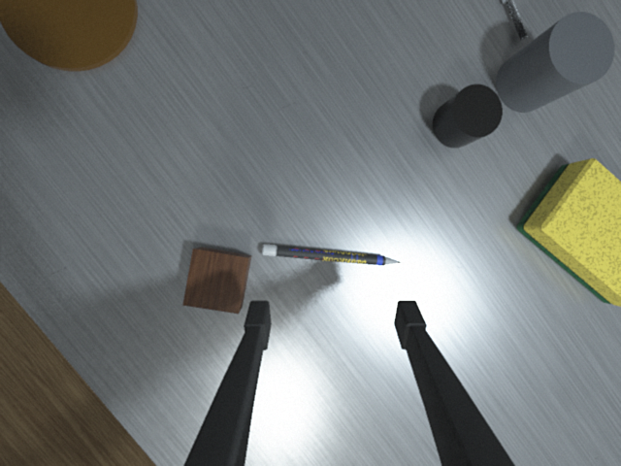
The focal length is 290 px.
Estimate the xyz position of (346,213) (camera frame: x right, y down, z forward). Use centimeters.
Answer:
(2.7, -1.5, 21.7)

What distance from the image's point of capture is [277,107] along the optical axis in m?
0.211

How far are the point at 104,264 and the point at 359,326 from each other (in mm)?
185

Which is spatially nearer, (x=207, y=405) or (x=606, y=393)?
(x=207, y=405)

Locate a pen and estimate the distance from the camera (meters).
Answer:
(327, 255), 0.208 meters

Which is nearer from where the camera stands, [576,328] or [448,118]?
[448,118]

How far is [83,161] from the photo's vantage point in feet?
0.658

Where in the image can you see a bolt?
(515, 18)

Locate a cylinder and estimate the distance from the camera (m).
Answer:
(556,62), 0.181 m

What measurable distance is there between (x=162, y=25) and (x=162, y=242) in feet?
0.491

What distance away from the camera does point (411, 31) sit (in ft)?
0.719

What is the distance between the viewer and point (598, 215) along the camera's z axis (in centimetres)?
20.7

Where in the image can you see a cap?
[468,116]

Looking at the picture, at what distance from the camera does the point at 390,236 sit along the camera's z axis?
22.0 cm

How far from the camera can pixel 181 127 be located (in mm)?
206

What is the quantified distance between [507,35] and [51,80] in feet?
1.083

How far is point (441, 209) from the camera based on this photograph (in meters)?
0.223

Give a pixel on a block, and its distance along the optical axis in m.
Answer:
[216, 280], 0.192 m

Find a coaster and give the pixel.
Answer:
(70, 30)

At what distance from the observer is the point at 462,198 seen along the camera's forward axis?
0.224 m

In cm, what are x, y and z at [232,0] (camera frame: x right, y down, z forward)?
(-5.5, -16.4, 20.7)

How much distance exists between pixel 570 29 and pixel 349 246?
0.628 feet
